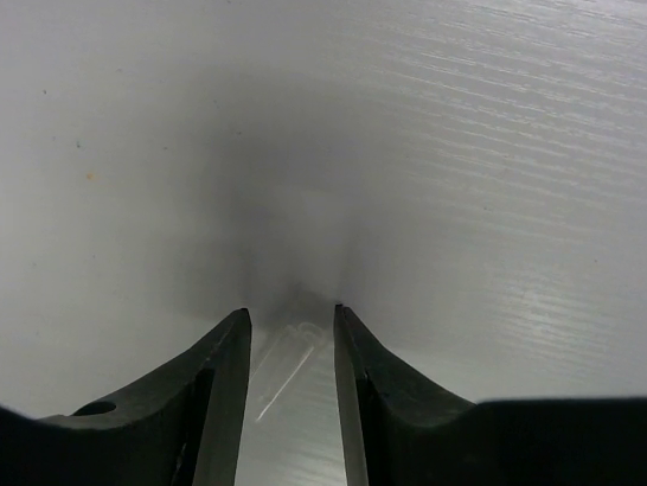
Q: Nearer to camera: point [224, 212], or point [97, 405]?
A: point [97, 405]
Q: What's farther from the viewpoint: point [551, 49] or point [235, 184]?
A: point [235, 184]
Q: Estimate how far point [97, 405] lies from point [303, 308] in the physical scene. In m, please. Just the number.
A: 0.082
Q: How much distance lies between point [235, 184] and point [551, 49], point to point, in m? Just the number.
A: 0.090
